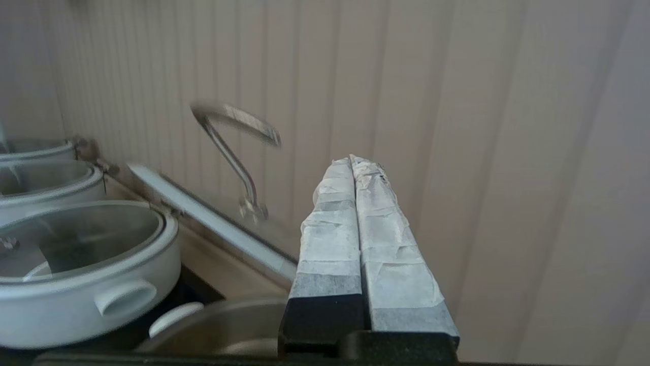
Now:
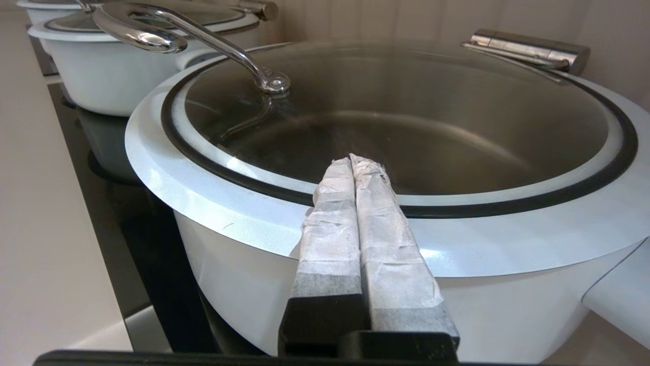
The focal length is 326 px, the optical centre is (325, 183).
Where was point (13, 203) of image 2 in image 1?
out of view
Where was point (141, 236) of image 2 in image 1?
out of view
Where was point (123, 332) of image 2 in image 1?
out of view
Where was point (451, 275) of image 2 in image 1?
out of view
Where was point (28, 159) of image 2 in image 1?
out of view
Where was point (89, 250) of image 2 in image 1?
out of view
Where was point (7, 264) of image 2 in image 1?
out of view
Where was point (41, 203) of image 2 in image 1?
out of view
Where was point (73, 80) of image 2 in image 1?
out of view
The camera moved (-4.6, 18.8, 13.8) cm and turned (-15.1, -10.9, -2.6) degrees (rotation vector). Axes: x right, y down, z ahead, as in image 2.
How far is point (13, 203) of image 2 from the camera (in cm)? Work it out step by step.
Same point in image 1: out of view, so can't triangulate
Estimated depth ~ 32.1 cm
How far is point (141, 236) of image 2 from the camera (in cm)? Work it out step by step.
Same point in image 1: out of view, so can't triangulate
Estimated depth ~ 28.2 cm
